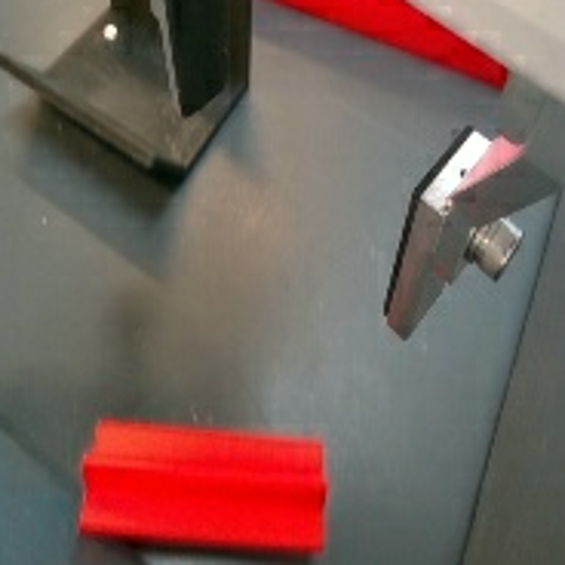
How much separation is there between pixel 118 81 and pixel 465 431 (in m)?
0.270

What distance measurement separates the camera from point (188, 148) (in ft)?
0.986

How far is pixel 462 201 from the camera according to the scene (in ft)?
0.335

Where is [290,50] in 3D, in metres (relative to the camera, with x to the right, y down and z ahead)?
(0.006, -0.130, 0.357)

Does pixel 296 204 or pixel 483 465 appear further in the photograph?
pixel 296 204

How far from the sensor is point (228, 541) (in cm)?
19.5

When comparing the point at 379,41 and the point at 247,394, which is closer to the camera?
the point at 247,394

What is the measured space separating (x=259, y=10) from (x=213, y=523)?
295mm

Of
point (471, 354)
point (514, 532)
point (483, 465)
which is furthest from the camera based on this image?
point (471, 354)

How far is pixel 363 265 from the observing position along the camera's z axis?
0.282 meters

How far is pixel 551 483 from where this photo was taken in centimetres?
20.6

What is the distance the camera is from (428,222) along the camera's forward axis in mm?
108

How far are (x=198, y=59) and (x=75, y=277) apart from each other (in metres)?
0.146

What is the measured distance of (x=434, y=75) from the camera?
35.8 cm

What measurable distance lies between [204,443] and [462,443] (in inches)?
5.08

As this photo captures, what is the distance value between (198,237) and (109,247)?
51 mm

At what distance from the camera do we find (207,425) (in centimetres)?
23.6

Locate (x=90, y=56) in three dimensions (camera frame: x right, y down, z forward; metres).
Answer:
(-0.134, -0.118, 0.328)

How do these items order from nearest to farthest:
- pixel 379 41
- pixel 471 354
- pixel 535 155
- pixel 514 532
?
pixel 535 155 < pixel 514 532 < pixel 471 354 < pixel 379 41

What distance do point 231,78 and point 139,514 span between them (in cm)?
22.1

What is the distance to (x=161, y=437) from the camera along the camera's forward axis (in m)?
0.209

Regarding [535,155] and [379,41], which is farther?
[379,41]

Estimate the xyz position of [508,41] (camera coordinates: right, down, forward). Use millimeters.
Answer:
(32, -26, 68)
